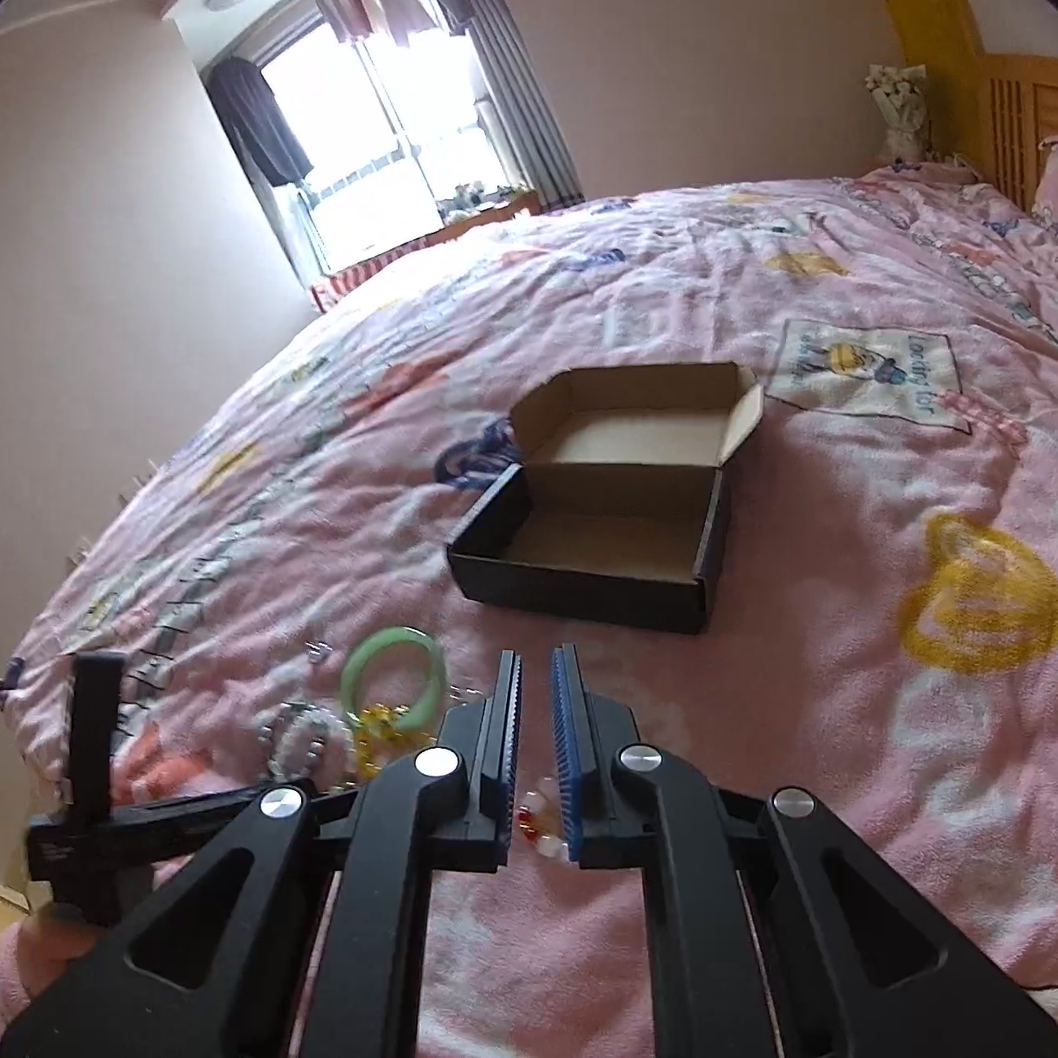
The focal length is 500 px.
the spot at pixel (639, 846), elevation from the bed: 14 centimeters
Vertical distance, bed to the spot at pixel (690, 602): 3 centimeters
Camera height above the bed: 23 centimeters
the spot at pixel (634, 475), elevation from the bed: 2 centimeters
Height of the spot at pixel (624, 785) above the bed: 14 centimeters
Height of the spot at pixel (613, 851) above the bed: 15 centimeters
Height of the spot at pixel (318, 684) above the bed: 0 centimeters
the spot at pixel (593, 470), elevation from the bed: 2 centimeters
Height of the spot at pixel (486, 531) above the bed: 2 centimeters
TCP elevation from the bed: 12 centimeters
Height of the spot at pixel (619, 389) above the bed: 2 centimeters
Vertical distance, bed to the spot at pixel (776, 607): 0 centimeters
